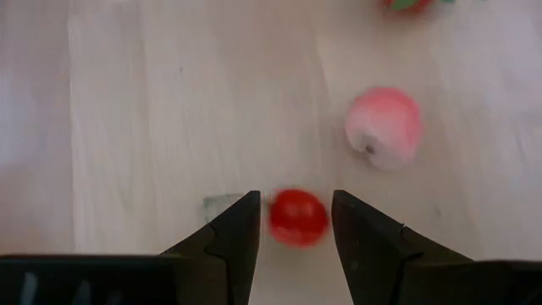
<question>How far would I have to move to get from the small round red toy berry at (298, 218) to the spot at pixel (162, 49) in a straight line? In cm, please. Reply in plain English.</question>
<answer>Roughly 11.9 cm.</answer>
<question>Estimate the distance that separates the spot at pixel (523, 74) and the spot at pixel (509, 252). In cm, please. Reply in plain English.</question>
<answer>Somewhere around 7.7 cm.</answer>
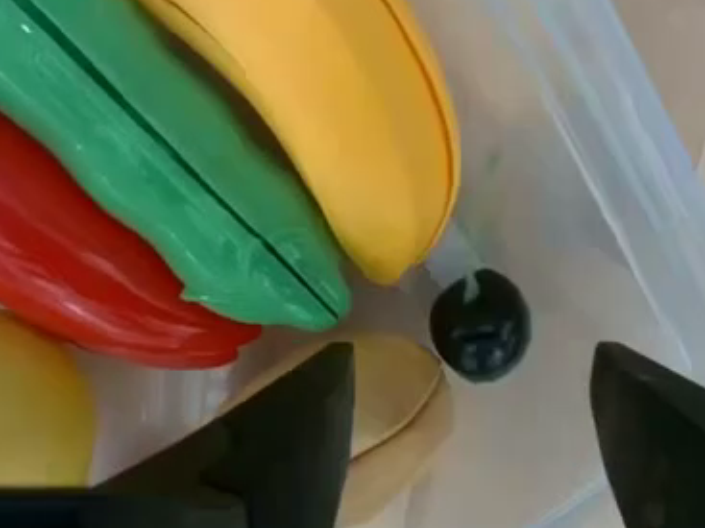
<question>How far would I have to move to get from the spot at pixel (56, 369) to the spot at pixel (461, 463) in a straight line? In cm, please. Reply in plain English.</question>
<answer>Roughly 10.2 cm.</answer>
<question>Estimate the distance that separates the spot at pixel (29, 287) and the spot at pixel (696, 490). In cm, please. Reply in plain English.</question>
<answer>Somewhere around 11.3 cm.</answer>
